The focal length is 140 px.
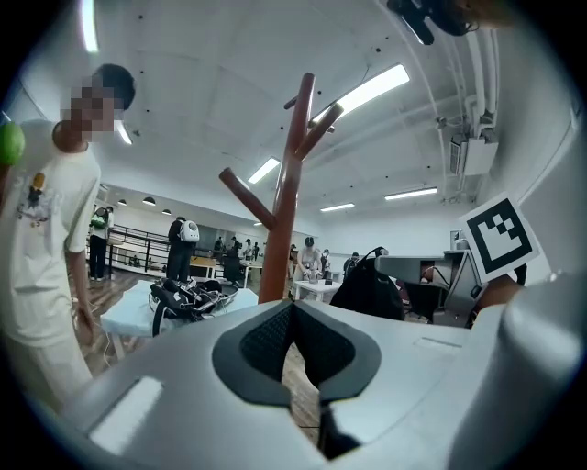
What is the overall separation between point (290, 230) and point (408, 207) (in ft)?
17.132

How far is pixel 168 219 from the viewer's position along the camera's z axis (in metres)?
3.770

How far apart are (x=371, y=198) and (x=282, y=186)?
494.8cm

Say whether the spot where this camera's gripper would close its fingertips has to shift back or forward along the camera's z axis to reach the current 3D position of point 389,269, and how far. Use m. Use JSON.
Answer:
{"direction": "forward", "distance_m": 0.073}

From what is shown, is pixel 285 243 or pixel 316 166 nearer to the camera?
pixel 285 243

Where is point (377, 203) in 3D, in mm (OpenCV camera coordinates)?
(2891, -1050, 4320)

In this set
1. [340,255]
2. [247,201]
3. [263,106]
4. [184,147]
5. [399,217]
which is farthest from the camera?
[340,255]

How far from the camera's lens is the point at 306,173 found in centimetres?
376.4

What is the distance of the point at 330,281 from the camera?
2494 millimetres

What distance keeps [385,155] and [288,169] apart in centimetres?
343.5

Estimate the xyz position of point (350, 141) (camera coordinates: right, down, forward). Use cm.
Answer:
(115.4, -186.5, 239.6)

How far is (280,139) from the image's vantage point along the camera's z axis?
269.6 cm

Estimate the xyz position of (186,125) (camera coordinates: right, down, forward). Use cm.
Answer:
(-240.9, -243.8, 216.0)

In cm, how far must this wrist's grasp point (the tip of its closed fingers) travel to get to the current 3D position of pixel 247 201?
11.6

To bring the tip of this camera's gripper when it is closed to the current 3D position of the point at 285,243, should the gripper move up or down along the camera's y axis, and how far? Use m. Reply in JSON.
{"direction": "up", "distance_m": 0.041}

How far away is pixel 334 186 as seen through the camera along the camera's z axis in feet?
13.517

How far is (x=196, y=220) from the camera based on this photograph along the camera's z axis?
13.108ft

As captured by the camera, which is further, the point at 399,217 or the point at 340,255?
the point at 340,255

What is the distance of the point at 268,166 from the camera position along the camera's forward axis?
2.488 metres

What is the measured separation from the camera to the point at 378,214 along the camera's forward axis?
4441 millimetres

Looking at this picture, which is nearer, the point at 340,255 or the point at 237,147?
the point at 237,147

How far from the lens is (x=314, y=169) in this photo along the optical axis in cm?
352.1

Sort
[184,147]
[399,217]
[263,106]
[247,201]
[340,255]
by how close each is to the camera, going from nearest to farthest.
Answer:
[247,201] < [263,106] < [184,147] < [399,217] < [340,255]

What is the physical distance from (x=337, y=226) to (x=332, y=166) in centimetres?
278.3

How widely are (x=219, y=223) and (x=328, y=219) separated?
14.196 ft

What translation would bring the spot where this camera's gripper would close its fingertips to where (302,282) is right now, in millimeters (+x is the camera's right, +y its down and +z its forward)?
(150, 875, 2439)

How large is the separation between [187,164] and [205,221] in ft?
6.163
